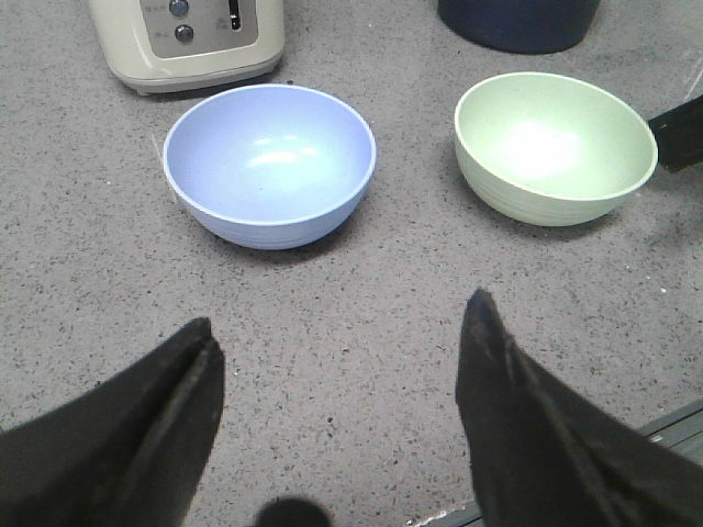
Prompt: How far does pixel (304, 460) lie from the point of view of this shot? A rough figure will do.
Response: By my estimate, pixel (304, 460) is 28 centimeters from the camera.

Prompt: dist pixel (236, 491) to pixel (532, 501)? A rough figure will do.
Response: Pixel (236, 491) and pixel (532, 501) are 22 centimeters apart.

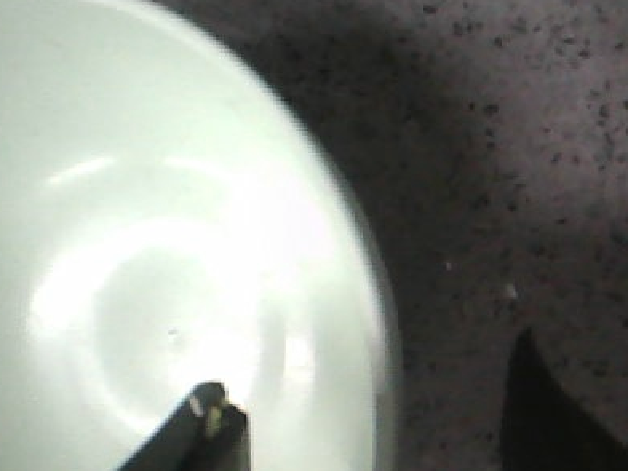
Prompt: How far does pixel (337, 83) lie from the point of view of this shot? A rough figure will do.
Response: By my estimate, pixel (337, 83) is 17 centimeters from the camera.

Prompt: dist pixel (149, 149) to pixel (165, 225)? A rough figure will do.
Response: Pixel (149, 149) and pixel (165, 225) are 2 centimeters apart.

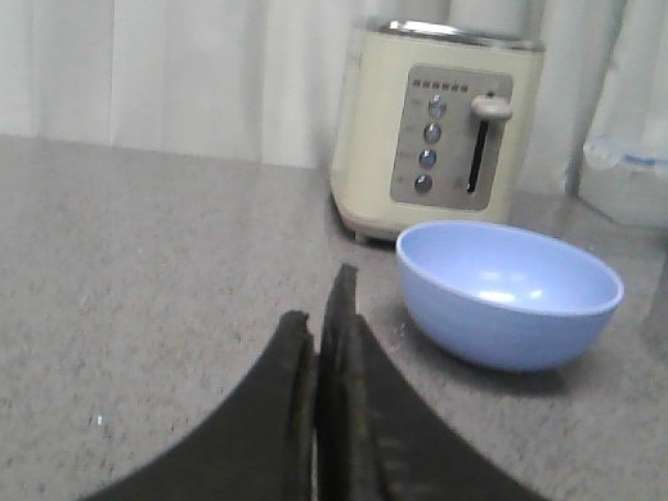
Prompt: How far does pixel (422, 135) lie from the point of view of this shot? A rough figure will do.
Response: By my estimate, pixel (422, 135) is 50 centimeters from the camera.

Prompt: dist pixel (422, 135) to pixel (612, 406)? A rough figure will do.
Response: Pixel (422, 135) and pixel (612, 406) are 24 centimeters apart.

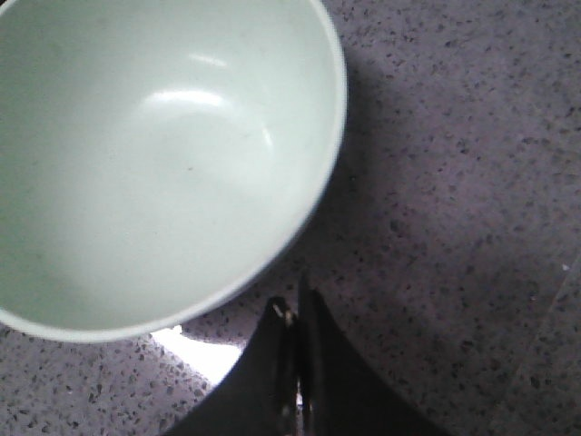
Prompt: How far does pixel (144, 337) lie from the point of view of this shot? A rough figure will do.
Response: By my estimate, pixel (144, 337) is 17 centimeters from the camera.

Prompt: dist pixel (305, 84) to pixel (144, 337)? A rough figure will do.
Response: Pixel (305, 84) and pixel (144, 337) are 11 centimeters apart.

